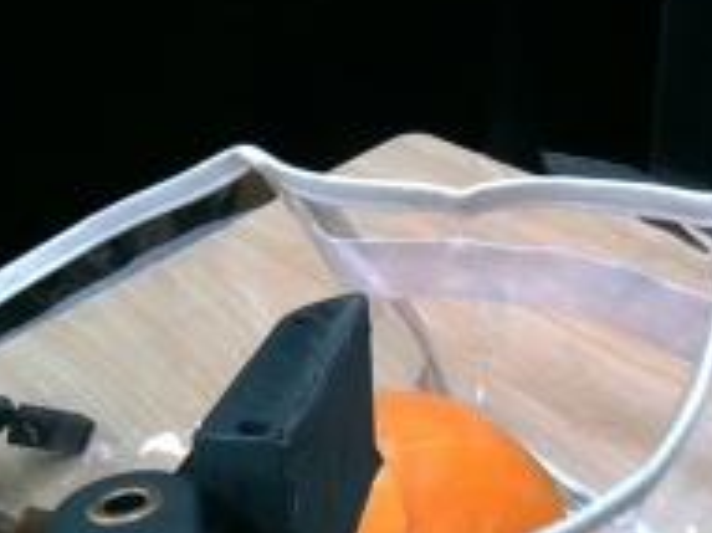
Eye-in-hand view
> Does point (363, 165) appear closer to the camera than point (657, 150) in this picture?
Yep
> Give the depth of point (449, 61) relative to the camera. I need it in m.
1.42
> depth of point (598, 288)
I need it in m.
0.28
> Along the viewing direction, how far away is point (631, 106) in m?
1.60
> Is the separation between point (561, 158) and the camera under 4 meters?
Yep
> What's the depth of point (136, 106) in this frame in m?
1.12
